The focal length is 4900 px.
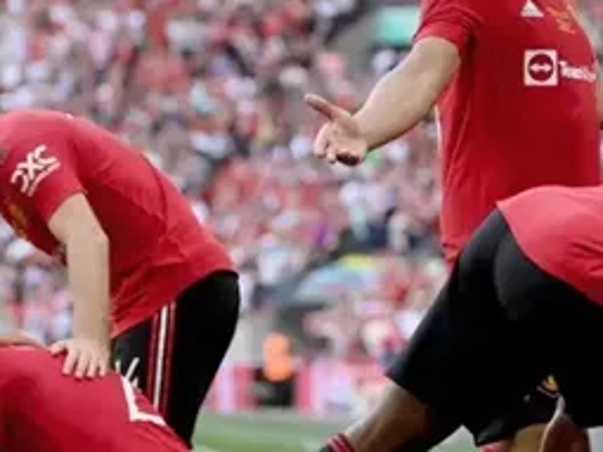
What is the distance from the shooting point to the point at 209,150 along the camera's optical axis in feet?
231

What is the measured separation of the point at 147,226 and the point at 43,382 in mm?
1794

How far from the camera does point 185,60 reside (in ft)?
245

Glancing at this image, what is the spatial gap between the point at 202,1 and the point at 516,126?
63369 mm

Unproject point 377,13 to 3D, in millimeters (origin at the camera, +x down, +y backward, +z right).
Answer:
(-3365, -77530, 1196)

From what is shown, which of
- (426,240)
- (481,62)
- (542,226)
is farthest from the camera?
(426,240)

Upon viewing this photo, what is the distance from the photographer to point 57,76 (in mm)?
73584

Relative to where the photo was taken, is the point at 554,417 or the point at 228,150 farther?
the point at 228,150

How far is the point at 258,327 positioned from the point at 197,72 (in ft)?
46.2

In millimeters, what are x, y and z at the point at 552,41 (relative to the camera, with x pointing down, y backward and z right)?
(-556, -14787, 755)

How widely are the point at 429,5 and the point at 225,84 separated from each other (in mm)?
58681

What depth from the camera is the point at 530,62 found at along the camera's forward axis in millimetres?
14668

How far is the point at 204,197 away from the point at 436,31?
178 feet

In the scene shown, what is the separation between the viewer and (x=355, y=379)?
55.9 m

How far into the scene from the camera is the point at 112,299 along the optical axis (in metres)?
15.7

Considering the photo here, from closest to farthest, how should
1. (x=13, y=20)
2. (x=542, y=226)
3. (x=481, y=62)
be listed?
1. (x=542, y=226)
2. (x=481, y=62)
3. (x=13, y=20)

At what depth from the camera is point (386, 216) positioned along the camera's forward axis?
218ft

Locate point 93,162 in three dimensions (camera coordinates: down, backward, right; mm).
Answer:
(-198, -15188, -645)

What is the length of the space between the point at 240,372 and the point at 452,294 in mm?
46840

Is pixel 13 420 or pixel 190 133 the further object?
pixel 190 133

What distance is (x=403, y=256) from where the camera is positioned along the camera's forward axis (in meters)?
64.3

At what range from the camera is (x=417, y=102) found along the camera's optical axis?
13.6 meters

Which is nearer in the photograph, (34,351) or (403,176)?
(34,351)
